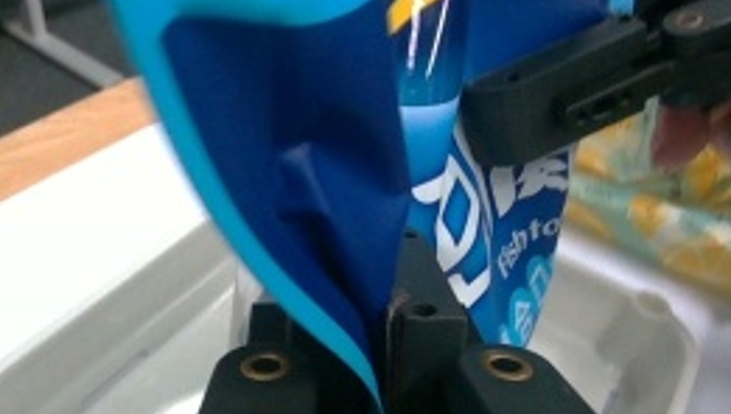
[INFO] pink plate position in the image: pink plate not visible
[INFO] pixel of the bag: (289, 85)
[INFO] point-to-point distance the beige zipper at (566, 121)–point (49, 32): beige zipper not visible
